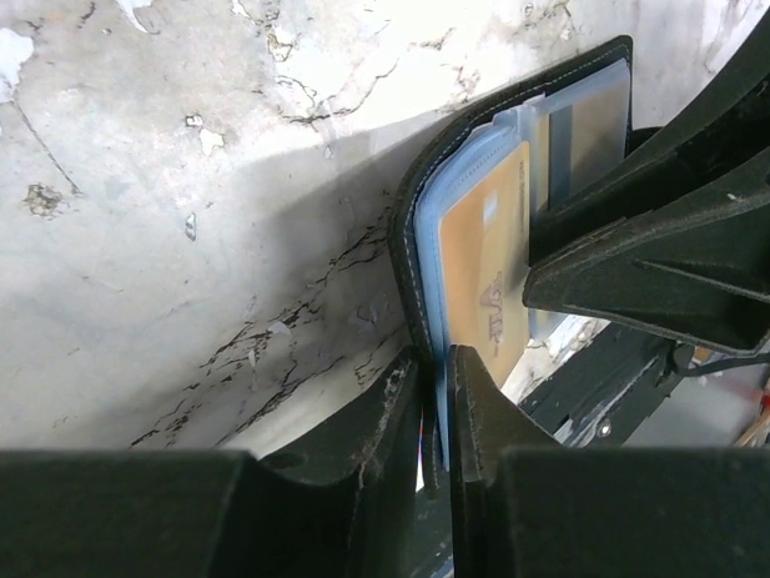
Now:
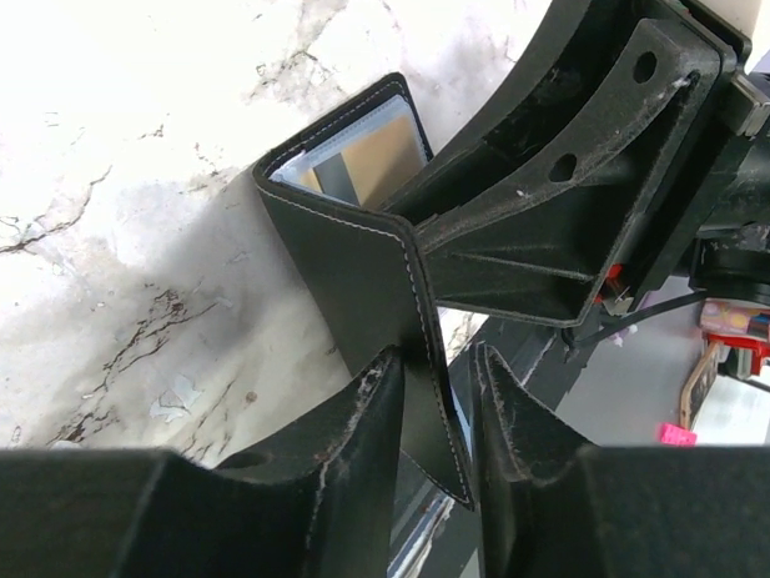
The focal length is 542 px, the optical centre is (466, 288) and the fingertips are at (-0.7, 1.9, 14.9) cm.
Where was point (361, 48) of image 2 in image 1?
[605, 14]
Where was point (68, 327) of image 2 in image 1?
[317, 212]
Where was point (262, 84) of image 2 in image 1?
[525, 25]
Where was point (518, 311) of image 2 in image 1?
[691, 334]
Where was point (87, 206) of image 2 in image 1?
[367, 98]
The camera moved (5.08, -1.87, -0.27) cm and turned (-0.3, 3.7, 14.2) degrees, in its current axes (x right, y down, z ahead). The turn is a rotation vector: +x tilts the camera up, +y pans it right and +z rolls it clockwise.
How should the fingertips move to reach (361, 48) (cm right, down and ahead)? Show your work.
In image 1: (605, 14)
Lens distortion: small
Without the rotation = (605, 14) rotated by (0.3, -3.7, -14.2) degrees = (498, -8)
Shift in x = 498 - 361 = 137 px
Pixels from centre = 498 - 466 = 32 px
Depth = (focal length · move right - pixels from centre · move ahead) / shift = (542 · 5.08 - 32 · (-0.27)) / 137 = (2753.36 - (-8.64)) / 137 = 2762 / 137 = 20.2 cm
Right of the camera = (x - centre x) · depth / focal length = (361 - 466) · 20.2 / 542 = -3.9 cm
Down from the camera = (y - centre y) · depth / focal length = (48 - 288) · 20.2 / 542 = -8.9 cm
Offset = (right, down, depth) - fingertips = (-3.9, -8.9, 20.2) - (-0.7, 1.9, 14.9) = (-3.2, -10.8, 5.3) cm
Between the fingers? no
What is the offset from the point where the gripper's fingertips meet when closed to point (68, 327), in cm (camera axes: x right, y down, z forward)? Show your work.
In image 1: (317, 212)
Lens distortion: small
Without the rotation = (317, 212) rotated by (0.3, -3.7, -14.2) degrees = (264, 252)
Shift in x = 264 - 68 = 196 px
Pixels from centre = 264 - 466 = -202 px
Depth = (focal length · move right - pixels from centre · move ahead) / shift = (542 · 5.08 - (-202) · (-0.27)) / 196 = (2753.36 - 54.54) / 196 = 2698.82 / 196 = 13.8 cm
Right of the camera ≈ -10.3 cm
Down from the camera ≈ 1.0 cm
Offset = (right, down, depth) - fingertips = (-10.3, 1.0, 13.8) - (-0.7, 1.9, 14.9) = (-9.6, -0.9, -1.1) cm
Between the fingers? no
